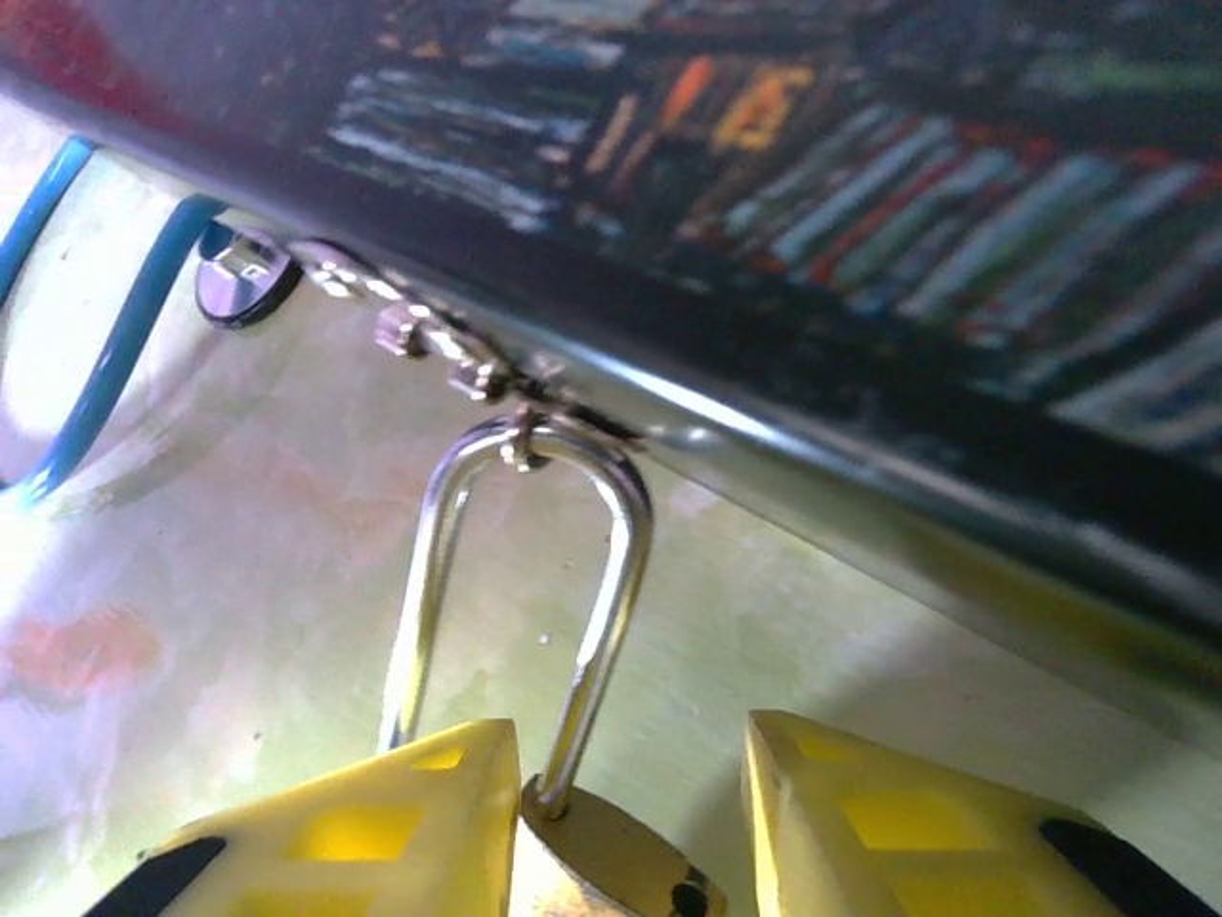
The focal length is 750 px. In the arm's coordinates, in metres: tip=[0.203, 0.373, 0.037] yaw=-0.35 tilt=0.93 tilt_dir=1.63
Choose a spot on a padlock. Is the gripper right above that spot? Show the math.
Padlock: at (608, 856)
Going straight down, the gripper lands at: (708, 751)
Offset right in the image ~ -0.004 m
Offset up in the image ~ -0.012 m
Image right, in the arm's axes = (cos(yaw), sin(yaw)) = (cos(-0.35), sin(-0.35)) = (0.939, -0.343)
Image up, in the arm's axes = (-sin(yaw), cos(yaw)) = (0.343, 0.939)
Move = offset right * image right + offset up * image up = -0.004 * (0.939, -0.343) + (-0.012) * (0.343, 0.939) = (-0.008, -0.010) m
New position = tip + move = (0.203, 0.373) + (-0.008, -0.010) = (0.195, 0.363) m
Distance to move = sqrt((-0.008)**2 + (-0.010)**2) = 0.013 m
Lined up (within 0.02 m)? 0.013 < 0.02, so yes
